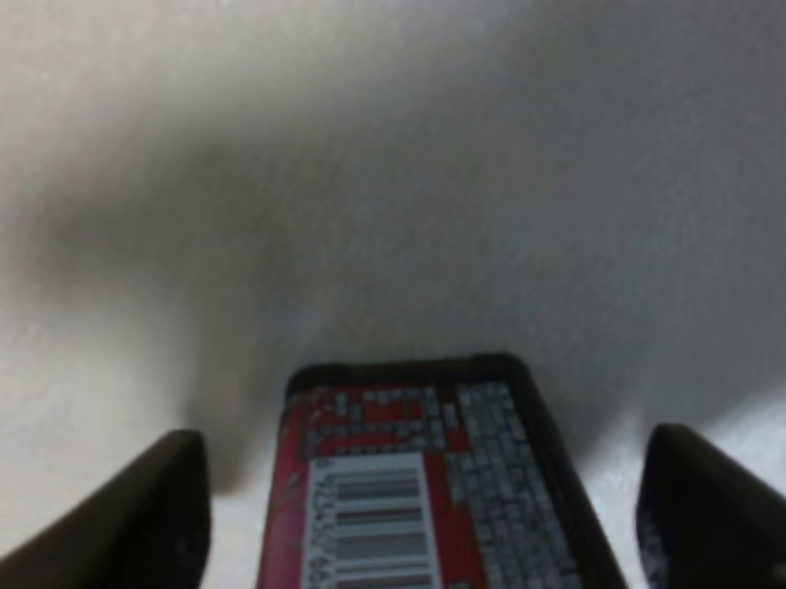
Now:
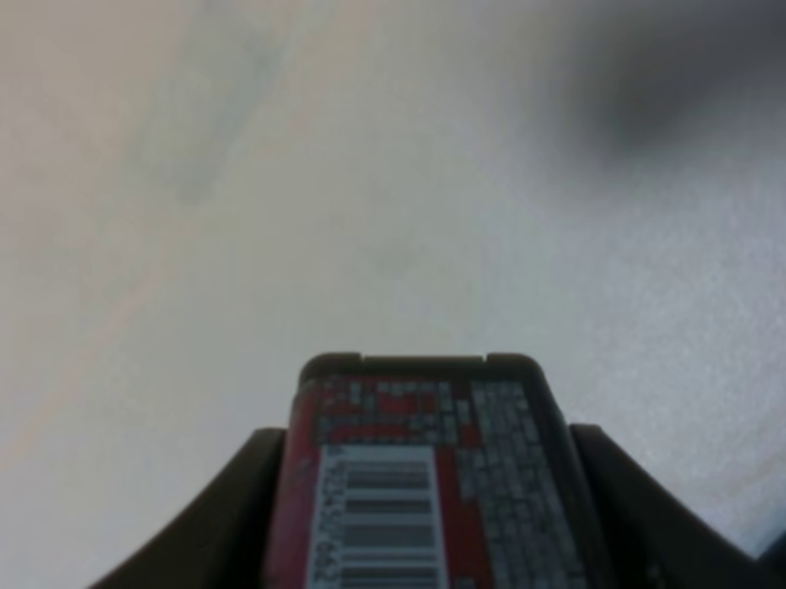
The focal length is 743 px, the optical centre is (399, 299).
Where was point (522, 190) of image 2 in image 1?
[152, 146]
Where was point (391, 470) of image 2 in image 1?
moved
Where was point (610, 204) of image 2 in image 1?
[374, 102]
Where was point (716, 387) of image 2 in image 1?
[762, 394]
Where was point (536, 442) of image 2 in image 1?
on the gripper
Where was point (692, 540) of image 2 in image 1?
on the gripper
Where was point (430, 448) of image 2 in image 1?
moved
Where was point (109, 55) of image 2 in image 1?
out of view
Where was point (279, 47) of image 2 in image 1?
out of view
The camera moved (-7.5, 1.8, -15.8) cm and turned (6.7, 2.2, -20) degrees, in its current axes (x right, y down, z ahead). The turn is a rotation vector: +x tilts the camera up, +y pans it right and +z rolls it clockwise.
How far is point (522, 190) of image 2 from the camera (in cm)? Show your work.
In image 1: (152, 146)
Lens distortion: small
Corrected for the turn = (152, 146) rotated by (-6.7, -2.2, 20) degrees = (179, 153)
Disparity in x = 179 − 522 = -343 px
Pixels from centre = 179 − 399 = -220 px
Depth = (focal length × move right − pixels from centre × move ahead) ÷ disparity = (743 × (-7.5) − (-220) × (-15.8)) ÷ (-343) = (-5572.5 − 3476) ÷ (-343) = -9048.5 ÷ (-343) = 26.4 cm
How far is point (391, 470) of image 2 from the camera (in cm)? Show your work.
In image 1: it moved, so can't triangulate
Depth by eye ≈ 9.4 cm
